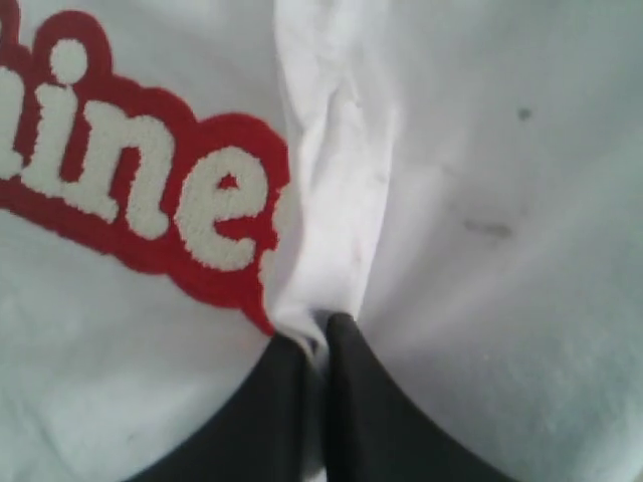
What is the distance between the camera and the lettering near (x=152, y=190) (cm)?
18.3
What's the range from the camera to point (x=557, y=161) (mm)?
139
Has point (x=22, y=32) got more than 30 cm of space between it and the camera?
nope
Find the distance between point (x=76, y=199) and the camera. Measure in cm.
19.4
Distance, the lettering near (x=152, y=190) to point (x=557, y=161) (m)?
0.135
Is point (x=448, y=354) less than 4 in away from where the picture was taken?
nope
